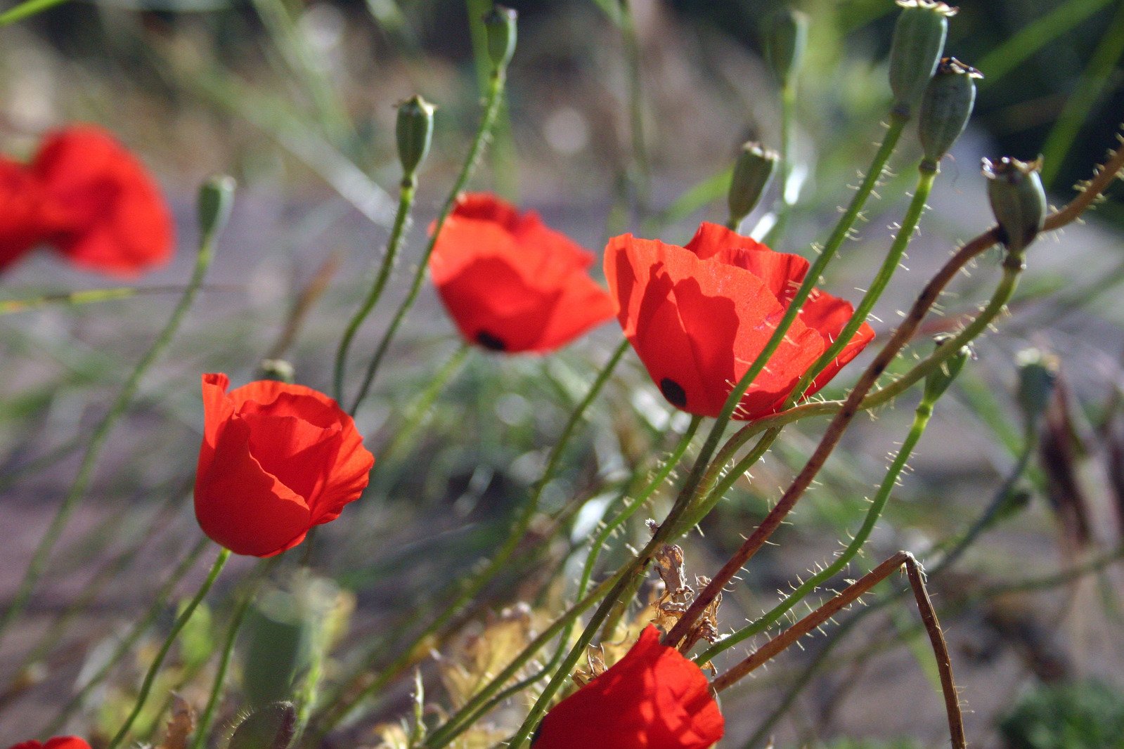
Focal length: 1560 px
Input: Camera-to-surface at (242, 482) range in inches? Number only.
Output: 11.3
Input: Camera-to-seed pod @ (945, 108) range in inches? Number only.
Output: 10.2
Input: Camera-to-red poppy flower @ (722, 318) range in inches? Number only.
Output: 11.7
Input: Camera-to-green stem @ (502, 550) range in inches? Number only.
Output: 12.8
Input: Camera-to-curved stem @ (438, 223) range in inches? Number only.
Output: 12.8
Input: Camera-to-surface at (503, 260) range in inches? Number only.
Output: 16.4
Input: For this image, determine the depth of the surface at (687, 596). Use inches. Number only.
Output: 11.1
